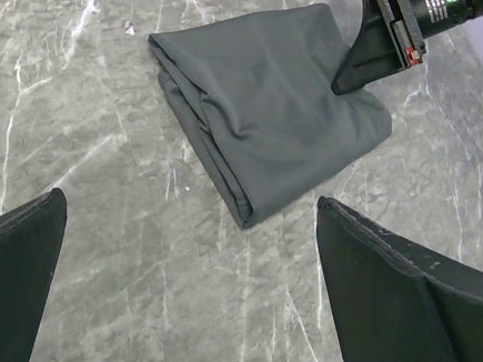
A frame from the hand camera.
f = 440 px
For alignment with the cloth at (244, 80), is a left correction of the hand required? Yes or no?
no
What's the approach-axis offset to the cloth at (244, 80) from the fingertips?
25cm
